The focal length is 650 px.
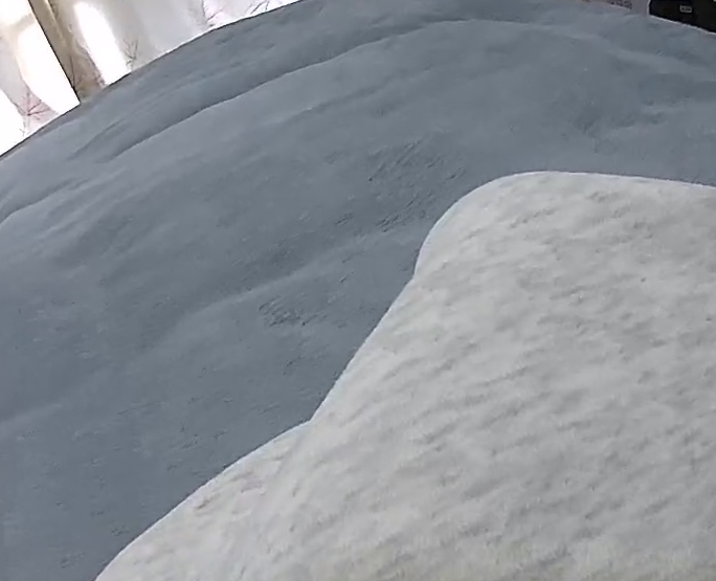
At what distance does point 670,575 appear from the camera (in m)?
0.087

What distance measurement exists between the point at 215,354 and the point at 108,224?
220 mm

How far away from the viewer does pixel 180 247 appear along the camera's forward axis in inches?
15.53

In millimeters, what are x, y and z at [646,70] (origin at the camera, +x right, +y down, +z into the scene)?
(199, -170, 417)

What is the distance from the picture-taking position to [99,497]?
25.2 centimetres

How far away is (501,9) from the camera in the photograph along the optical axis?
0.631m

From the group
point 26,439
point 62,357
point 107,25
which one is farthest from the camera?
point 107,25

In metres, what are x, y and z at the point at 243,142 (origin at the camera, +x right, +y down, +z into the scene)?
(-0.092, -0.118, 0.497)

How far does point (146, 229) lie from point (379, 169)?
0.166 metres

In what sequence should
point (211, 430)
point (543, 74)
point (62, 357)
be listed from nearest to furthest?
1. point (211, 430)
2. point (62, 357)
3. point (543, 74)

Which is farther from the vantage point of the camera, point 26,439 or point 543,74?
point 543,74

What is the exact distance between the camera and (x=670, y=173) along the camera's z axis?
1.000 feet

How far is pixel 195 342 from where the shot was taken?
31.3 cm

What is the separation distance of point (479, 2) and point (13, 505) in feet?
2.158

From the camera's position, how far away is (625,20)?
1.709 ft

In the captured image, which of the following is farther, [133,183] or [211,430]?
[133,183]

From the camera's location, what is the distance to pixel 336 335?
282 mm

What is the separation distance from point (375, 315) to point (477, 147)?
152mm

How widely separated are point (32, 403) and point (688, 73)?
0.471 metres

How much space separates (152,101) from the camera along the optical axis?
73.5 cm

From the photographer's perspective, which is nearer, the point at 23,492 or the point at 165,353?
the point at 23,492

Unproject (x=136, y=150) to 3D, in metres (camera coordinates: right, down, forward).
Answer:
(-0.217, -0.142, 0.593)

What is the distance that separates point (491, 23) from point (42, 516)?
55.2 centimetres
